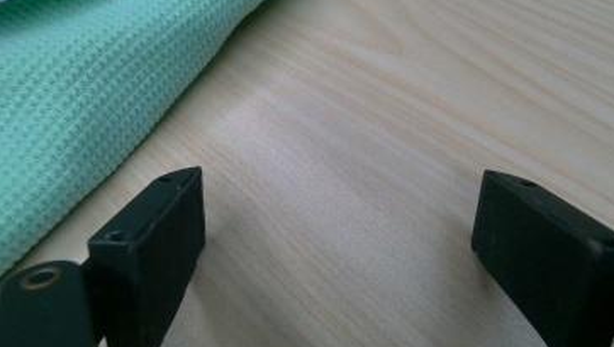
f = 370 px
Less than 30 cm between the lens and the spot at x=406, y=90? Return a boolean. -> true
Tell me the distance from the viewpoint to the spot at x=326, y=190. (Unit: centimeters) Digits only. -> 11.2
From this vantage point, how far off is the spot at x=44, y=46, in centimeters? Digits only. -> 8.4
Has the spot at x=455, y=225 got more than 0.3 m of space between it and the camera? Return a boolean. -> false
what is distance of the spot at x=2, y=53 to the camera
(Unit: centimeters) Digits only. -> 8.3
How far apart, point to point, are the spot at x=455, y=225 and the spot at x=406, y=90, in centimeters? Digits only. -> 5.1
